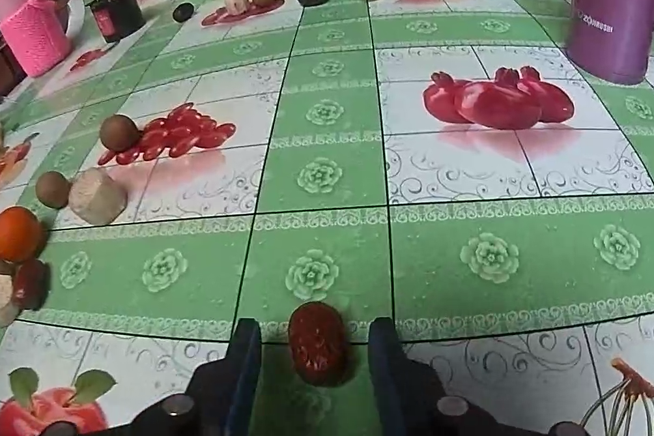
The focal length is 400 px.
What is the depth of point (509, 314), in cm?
12.3
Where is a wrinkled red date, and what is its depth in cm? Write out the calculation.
Pixel: (314, 328)
Edges: (289, 344), (346, 344)
Span in pixels = 346 - 289 = 57 px
Real span ≈ 1.7 cm
Distance = focal length * real span / span in pixels = 400 * 1.7 / 57 = 11.9 cm
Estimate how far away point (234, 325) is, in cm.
14.3
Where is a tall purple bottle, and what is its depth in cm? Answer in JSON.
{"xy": [611, 43], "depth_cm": 17.3}
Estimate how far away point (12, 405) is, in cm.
13.2
